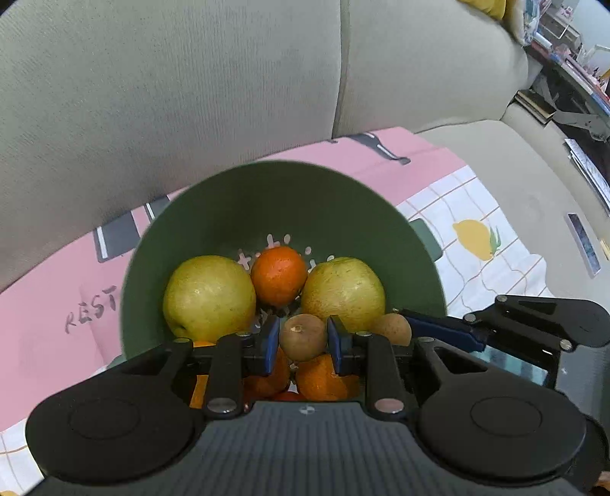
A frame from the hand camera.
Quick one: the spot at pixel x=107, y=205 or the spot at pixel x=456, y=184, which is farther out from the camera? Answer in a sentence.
Given the spot at pixel x=456, y=184 and the spot at pixel x=107, y=205, the farther one from the lens is the spot at pixel x=456, y=184.
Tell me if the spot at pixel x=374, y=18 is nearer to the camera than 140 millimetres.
no
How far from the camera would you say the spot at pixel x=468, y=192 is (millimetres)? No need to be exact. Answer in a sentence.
The photo places the spot at pixel x=468, y=192 at a depth of 310 millimetres.
